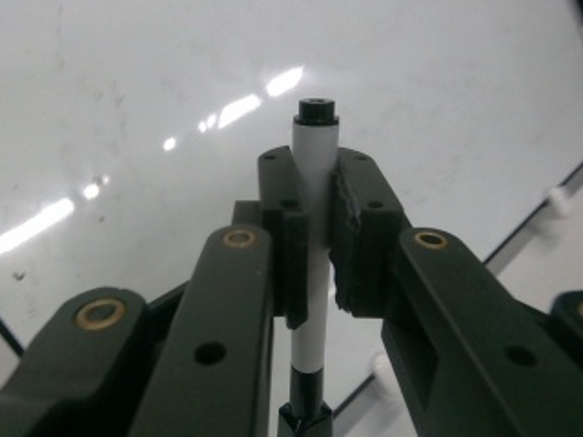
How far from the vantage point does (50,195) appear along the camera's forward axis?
145mm

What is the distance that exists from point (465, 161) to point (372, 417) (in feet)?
0.510

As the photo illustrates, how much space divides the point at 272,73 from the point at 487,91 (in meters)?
0.145

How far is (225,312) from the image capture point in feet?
0.197

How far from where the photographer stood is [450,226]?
0.227m

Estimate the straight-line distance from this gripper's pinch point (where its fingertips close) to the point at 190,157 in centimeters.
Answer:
7.9

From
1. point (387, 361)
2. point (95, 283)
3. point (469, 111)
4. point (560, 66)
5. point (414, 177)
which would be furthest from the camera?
point (560, 66)

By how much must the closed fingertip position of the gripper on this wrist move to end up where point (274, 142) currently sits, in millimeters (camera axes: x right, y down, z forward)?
(-11, -31, 78)

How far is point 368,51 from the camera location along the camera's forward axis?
8.33 inches

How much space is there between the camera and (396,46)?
0.220 meters

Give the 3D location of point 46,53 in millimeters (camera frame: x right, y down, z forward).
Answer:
(-93, -63, 148)

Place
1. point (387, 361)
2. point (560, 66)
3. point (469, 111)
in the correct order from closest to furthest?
point (387, 361), point (469, 111), point (560, 66)

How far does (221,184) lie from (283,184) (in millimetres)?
84

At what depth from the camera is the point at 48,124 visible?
0.147 meters

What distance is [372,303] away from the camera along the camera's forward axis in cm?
9.1

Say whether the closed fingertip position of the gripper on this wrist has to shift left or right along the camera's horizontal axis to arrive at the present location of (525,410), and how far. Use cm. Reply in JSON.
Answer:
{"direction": "right", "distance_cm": 2.4}

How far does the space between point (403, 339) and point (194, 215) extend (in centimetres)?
11.0

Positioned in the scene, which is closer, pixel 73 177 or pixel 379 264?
pixel 379 264

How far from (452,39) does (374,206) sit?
20.0cm

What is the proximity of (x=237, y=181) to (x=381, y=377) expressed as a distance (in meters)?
0.119

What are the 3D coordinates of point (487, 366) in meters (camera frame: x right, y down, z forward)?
(0.025, 0.019, 0.051)

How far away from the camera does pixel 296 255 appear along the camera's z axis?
86 mm

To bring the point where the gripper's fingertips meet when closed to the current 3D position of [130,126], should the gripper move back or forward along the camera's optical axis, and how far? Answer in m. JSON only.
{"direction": "forward", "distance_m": 0.051}

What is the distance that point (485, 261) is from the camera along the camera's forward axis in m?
0.240

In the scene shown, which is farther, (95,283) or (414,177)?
(414,177)

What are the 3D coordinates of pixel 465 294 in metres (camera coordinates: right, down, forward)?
(0.028, 0.012, 0.065)

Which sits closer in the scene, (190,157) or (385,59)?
(190,157)
